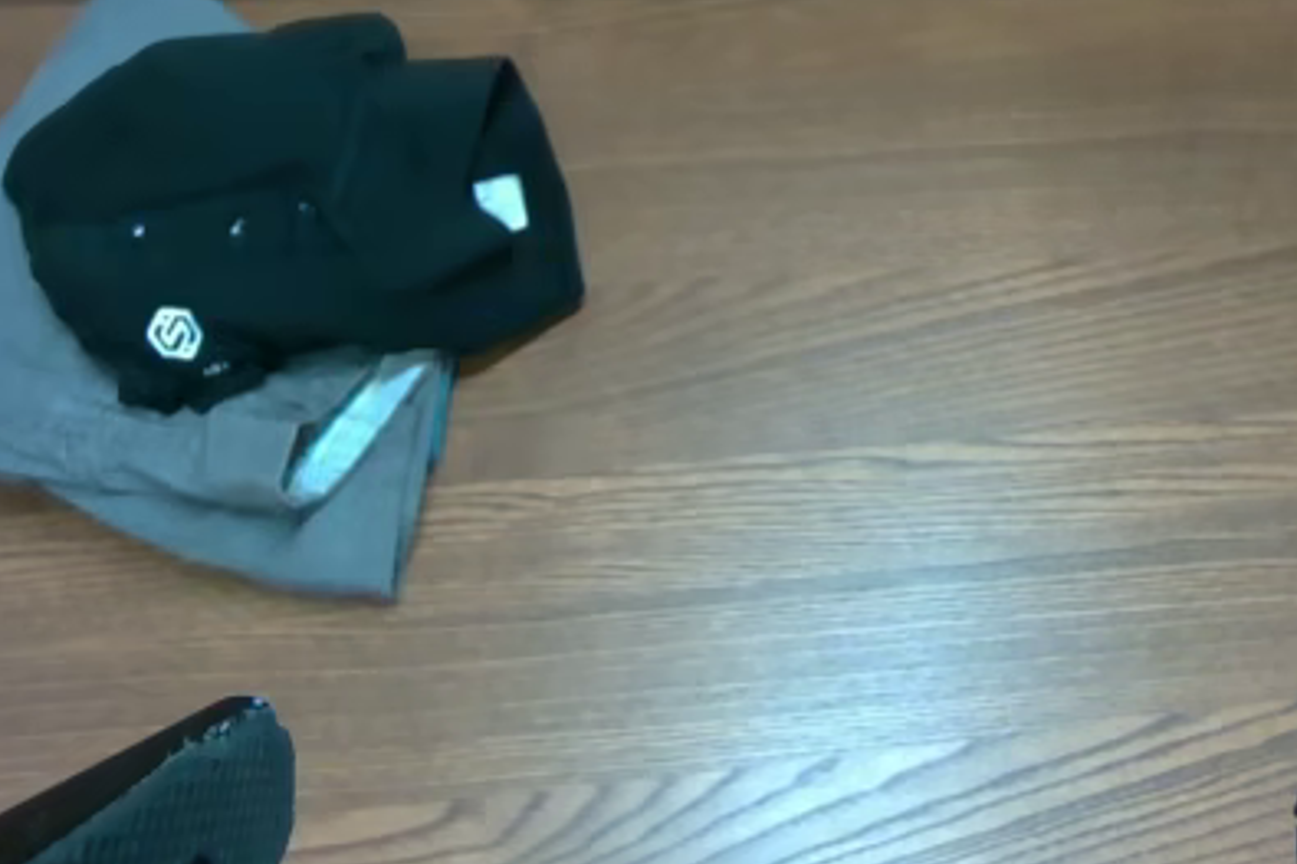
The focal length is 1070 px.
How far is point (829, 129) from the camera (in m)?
0.710
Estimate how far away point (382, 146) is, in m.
0.533
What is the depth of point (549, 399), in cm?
60.2
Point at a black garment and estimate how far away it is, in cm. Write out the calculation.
Pixel: (257, 228)
Endpoints: (30, 258), (550, 147)
Size in the image = √((550 − 30)² + (258 − 147)²) = 532 px
True size ≈ 25.3 cm
Distance = focal length × true size / size in the image = 1070 × 25.3 / 532 = 50.9 cm
